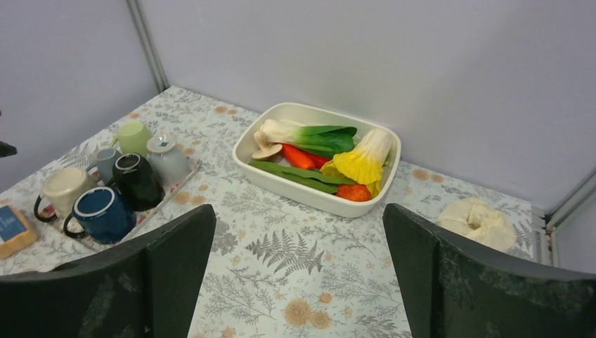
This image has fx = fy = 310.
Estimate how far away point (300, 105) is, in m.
0.818
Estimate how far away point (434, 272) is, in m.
0.093
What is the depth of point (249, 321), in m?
0.511
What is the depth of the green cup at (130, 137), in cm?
66.0
